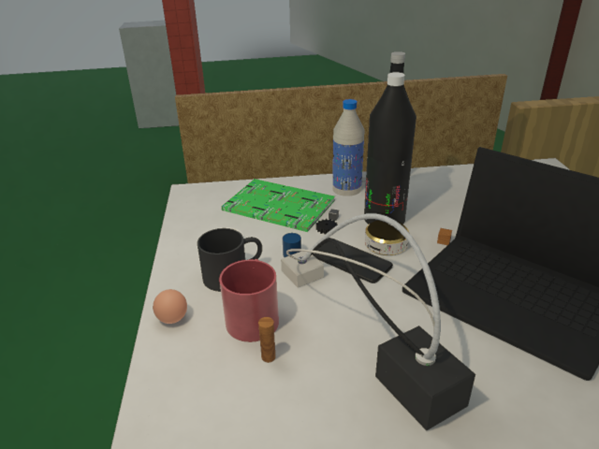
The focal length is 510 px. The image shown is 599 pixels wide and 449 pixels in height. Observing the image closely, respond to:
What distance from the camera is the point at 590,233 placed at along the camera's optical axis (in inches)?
34.14

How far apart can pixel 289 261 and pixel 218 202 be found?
32.8cm

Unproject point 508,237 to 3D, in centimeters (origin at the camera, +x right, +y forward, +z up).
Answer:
(38.2, 95.7, -2.3)

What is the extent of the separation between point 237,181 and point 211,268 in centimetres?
42.7

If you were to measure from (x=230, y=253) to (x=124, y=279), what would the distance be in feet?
5.013

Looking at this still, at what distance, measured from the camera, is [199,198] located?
1.206 m

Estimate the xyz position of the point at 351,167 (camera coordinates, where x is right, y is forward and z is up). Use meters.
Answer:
(0.117, 1.163, 0.128)

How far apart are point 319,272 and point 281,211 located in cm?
23.9

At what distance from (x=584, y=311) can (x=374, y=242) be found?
0.360 meters

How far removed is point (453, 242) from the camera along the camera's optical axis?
1013mm

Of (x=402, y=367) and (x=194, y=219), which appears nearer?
(x=402, y=367)

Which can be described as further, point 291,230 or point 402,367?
point 291,230

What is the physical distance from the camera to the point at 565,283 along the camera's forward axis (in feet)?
2.962

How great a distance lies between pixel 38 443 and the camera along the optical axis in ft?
5.081

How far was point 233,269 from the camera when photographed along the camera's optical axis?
82.7cm

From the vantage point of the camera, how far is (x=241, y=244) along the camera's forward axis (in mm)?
895

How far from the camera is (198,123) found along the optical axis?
1551 mm

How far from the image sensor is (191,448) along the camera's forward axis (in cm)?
65.2

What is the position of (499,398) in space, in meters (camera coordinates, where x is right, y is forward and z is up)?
(0.274, 0.717, -0.239)

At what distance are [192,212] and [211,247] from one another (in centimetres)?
22.8
